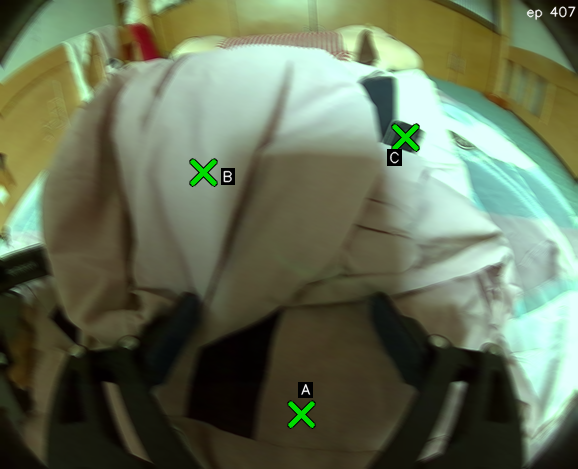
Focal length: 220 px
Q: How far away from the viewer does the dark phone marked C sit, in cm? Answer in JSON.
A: {"value_cm": 14.3}
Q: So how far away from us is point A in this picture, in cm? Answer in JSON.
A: {"value_cm": 7.3}
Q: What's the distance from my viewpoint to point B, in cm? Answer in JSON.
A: {"value_cm": 9.7}
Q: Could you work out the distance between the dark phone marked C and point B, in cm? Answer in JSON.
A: {"value_cm": 14.7}
